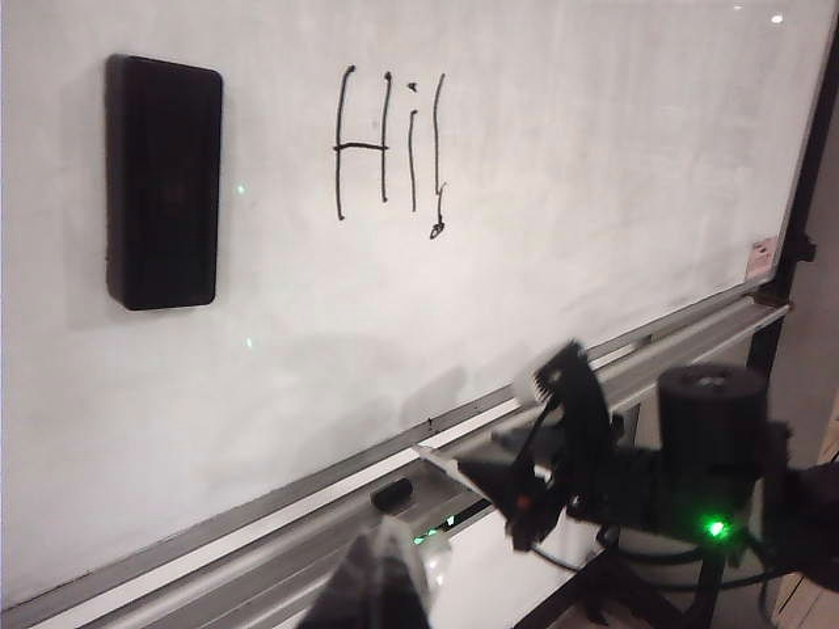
What's the along-axis gap between the gripper tips and the black eraser, in cm? Digits only.
=> 23.3
With respect to the gripper, is the black eraser located on the left or on the right?
=> left
